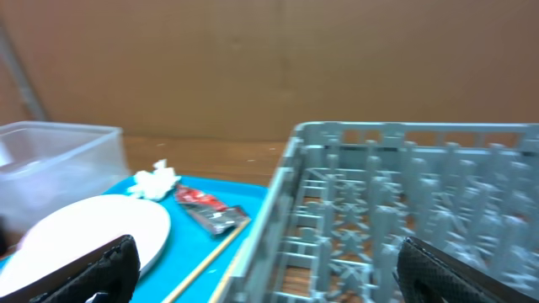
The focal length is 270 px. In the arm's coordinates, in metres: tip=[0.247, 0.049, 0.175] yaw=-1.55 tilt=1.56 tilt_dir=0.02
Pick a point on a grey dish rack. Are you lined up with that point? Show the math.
Grey dish rack: at (364, 193)
Where the gripper would land if it went straight down: below the image
Gap right in the image: about 0.133 m
Gap up in the image: about 0.275 m
Image right, in the arm's axes = (cos(yaw), sin(yaw)) = (cos(-1.55), sin(-1.55)) = (0.021, -1.000)
Image up, in the arm's axes = (-sin(yaw), cos(yaw)) = (1.000, 0.021)
Move = gap right * image right + gap up * image up = 0.133 * (0.021, -1.000) + 0.275 * (1.000, 0.021) = (0.278, -0.127) m
Target = tip + move = (0.247, 0.049) + (0.278, -0.127) = (0.525, -0.078) m
Length of the move = sqrt(0.278^2 + (-0.127)^2) = 0.306 m
Lined up (within 0.02 m)? 0.306 >= 0.02, so no
